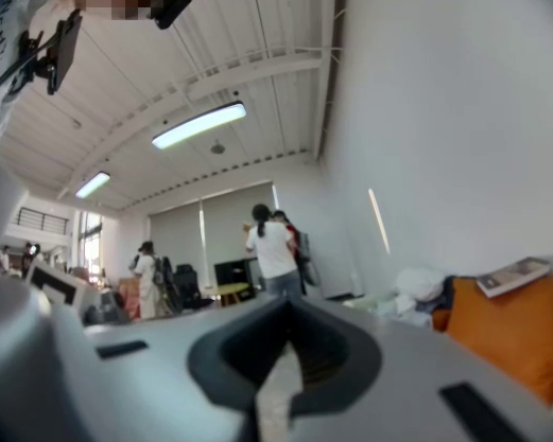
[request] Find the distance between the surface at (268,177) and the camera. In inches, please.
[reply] 120.2 in
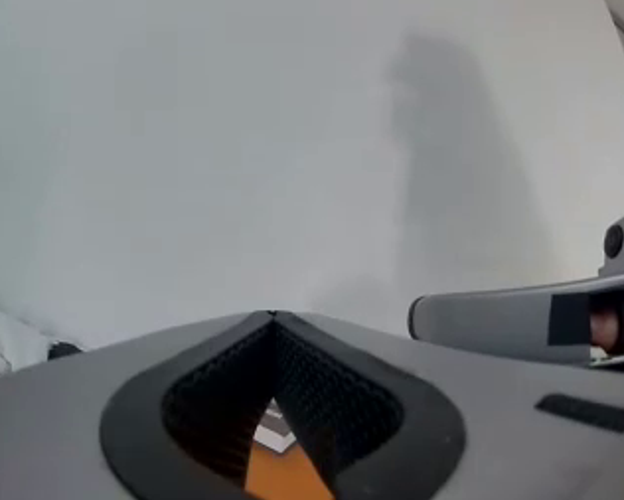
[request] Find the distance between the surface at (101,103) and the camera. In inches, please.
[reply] 18.9 in
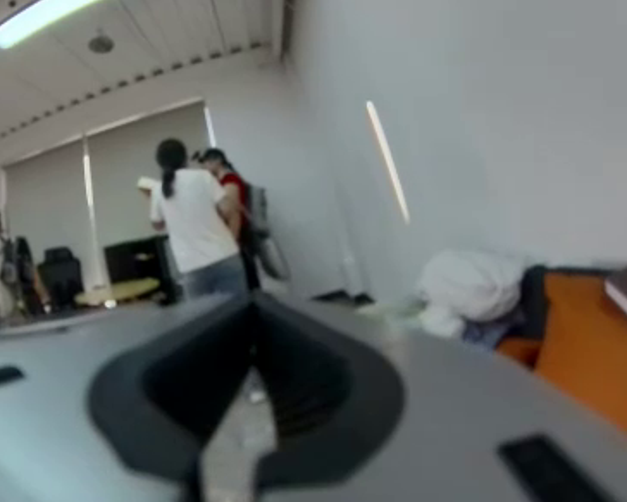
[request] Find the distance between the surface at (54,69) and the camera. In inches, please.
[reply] 49.7 in
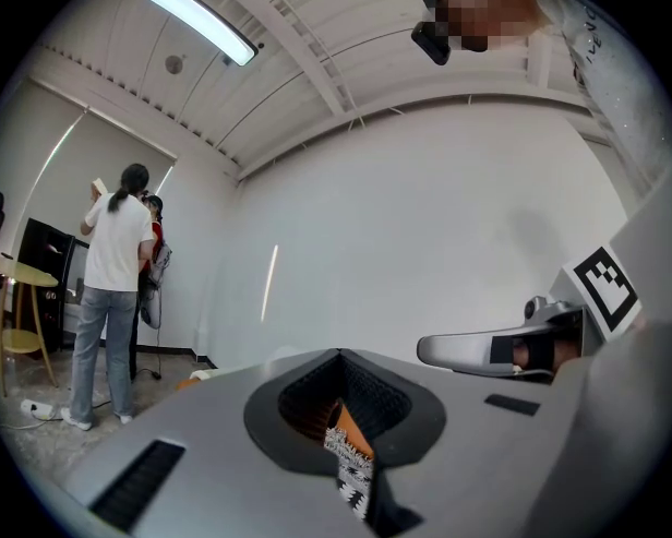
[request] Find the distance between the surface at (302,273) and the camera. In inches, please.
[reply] 44.7 in
